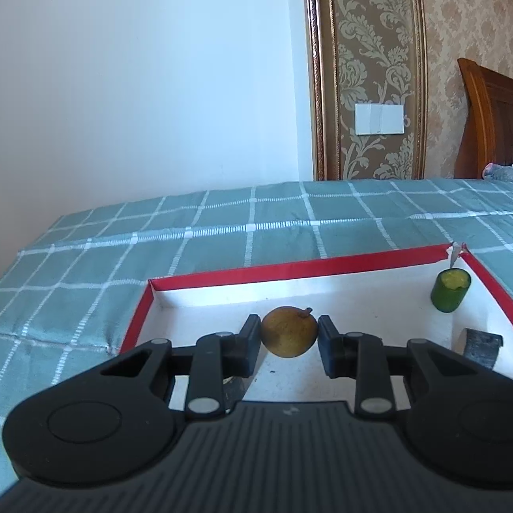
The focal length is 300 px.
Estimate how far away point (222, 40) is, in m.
0.596
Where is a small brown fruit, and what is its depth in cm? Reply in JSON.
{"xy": [289, 332], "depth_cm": 13.3}
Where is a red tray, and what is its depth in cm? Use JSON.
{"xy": [362, 263], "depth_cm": 27.6}
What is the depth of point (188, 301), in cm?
26.8
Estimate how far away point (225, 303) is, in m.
0.272
